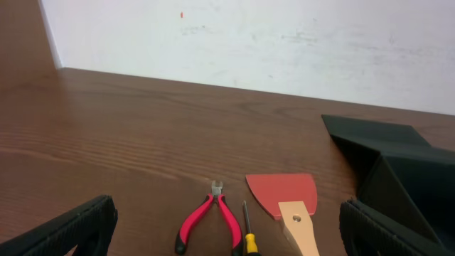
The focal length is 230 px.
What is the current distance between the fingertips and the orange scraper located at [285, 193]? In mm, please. 231 mm
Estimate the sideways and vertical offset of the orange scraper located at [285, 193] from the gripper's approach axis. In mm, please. right by 75 mm, then down by 140 mm
